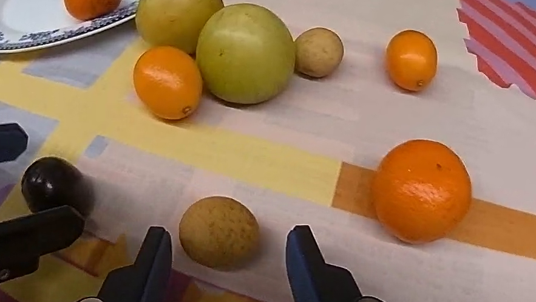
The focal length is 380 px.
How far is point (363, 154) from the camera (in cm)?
16.6
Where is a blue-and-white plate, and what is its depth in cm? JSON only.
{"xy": [18, 12], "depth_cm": 26.9}
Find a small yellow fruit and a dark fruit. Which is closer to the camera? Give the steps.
Small yellow fruit: at (318, 45), depth ≈ 18.6 cm
Dark fruit: at (52, 182), depth ≈ 13.2 cm
Compare the depths: 13.2 < 18.6
Answer: dark fruit
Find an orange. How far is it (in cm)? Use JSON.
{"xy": [420, 185], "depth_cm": 11.9}
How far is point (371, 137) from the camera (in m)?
0.172
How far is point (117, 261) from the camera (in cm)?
13.5
